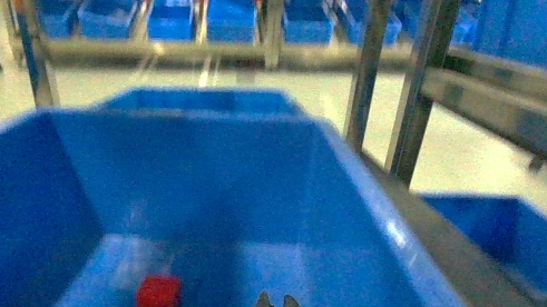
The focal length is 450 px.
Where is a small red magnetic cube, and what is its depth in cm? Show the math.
Pixel: (160, 291)
Edge pixels: (136, 300), (178, 303)
Size in the image = sqrt((178 - 136)**2 + (303 - 300)**2) = 42 px
Real size ~ 4.0 cm
Distance = focal length * real size / size in the image = 450 * 4.0 / 42 = 42.9 cm
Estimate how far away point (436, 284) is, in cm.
20.6
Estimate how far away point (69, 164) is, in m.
0.568
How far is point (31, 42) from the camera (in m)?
0.883
